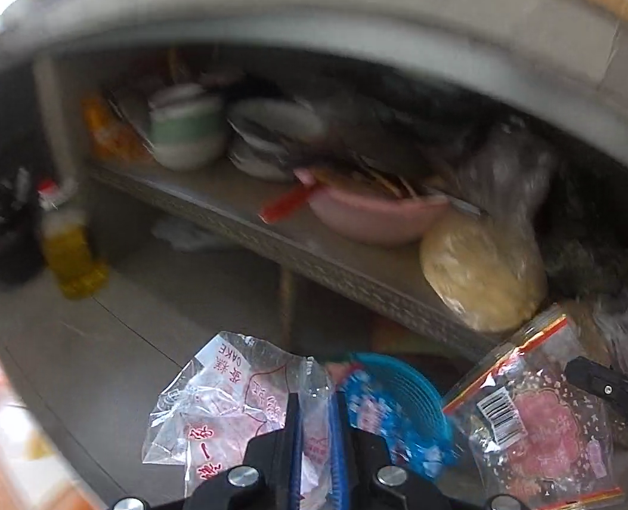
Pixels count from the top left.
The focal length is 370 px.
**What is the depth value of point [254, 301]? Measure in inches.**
37.4

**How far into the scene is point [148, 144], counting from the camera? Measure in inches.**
28.0

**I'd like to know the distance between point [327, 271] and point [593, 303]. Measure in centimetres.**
41.8

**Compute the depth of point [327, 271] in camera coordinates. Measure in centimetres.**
55.0

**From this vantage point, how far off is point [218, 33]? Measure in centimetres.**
36.6

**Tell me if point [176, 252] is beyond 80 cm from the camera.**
Yep.

